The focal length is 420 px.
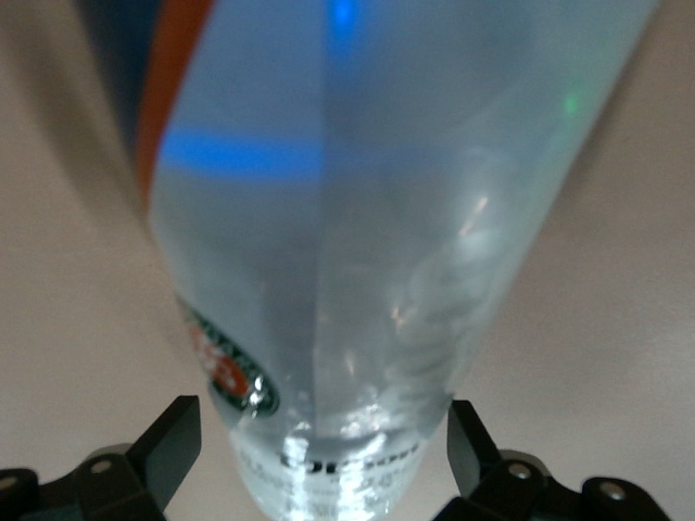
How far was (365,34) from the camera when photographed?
91 millimetres

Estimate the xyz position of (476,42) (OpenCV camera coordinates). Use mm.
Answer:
(28, -50, 95)

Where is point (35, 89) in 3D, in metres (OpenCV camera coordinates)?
(-0.080, -0.045, 0.106)

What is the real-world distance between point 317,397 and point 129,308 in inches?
4.38

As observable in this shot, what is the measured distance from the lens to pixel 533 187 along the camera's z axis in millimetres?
129

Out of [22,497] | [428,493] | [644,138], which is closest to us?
[22,497]

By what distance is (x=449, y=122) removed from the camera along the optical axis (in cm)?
10.6

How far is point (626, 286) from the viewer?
170 millimetres

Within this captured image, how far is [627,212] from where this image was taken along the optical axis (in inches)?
5.59

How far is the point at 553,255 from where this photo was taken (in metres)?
0.156

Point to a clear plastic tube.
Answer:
(358, 217)

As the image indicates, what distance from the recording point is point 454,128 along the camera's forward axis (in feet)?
0.352

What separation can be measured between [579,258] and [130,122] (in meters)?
0.157

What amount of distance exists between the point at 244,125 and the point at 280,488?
96 mm

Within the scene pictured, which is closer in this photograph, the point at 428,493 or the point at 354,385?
the point at 354,385

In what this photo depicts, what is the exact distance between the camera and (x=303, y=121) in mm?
103

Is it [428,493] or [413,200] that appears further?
[428,493]

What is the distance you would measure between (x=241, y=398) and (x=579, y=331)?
6.41 inches
